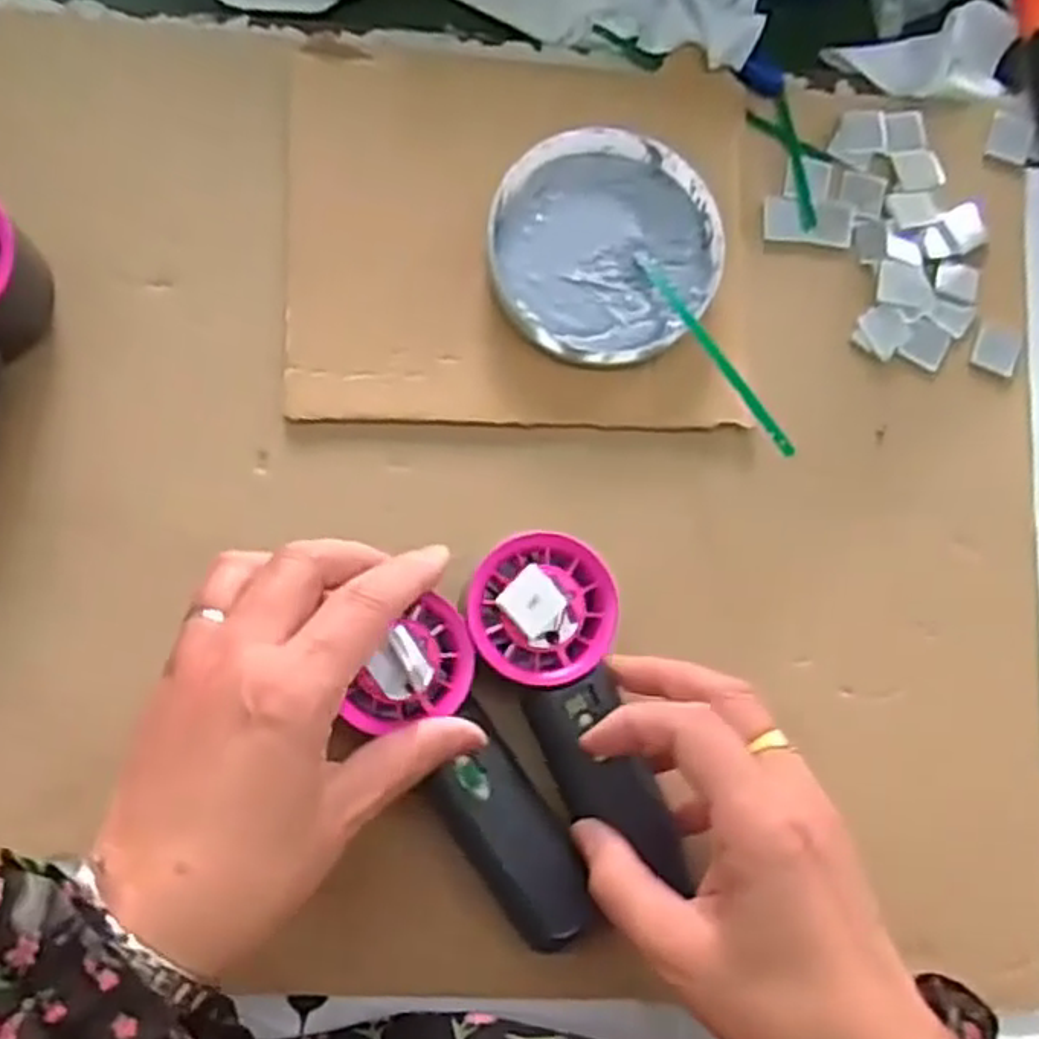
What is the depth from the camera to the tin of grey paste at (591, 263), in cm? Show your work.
Edges: (606, 128), (606, 369)
Real size across the view ≈ 10.6 cm
Size in the image = 369 - 128 = 241 px
Focal length ≈ 970 px
Depth = focal length * real size / size in the image = 970 * 10.6 / 241 = 42.7 cm
